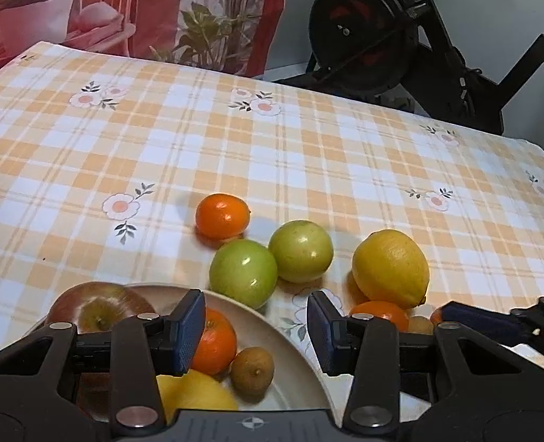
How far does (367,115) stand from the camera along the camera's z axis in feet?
1.676

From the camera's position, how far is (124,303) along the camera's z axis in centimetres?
19.2

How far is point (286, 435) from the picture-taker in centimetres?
5.7

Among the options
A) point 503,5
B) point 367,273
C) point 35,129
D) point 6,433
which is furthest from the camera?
point 503,5

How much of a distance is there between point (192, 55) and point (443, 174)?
0.643 m

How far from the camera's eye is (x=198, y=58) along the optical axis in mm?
867

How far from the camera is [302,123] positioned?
0.458 m

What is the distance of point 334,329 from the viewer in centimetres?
11.4

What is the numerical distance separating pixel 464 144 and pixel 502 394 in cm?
54.1

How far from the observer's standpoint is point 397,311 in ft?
0.865

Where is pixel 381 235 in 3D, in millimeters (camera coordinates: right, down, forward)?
(80, 11, 286)

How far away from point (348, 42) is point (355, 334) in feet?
4.761

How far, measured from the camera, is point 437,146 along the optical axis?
0.497 m

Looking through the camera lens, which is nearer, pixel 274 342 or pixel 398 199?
pixel 274 342

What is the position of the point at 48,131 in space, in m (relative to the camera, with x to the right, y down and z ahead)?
(-0.226, -0.089, 0.351)

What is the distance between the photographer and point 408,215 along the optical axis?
0.383 meters

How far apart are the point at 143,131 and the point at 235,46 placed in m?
0.653

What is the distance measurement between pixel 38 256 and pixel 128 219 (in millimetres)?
79

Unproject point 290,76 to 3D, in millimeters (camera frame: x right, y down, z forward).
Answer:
(80, -588, 1558)

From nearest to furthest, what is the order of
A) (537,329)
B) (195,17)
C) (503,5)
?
(537,329) → (195,17) → (503,5)

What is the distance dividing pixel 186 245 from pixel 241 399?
0.416ft

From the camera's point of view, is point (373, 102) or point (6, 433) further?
point (373, 102)

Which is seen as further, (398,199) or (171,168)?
(398,199)
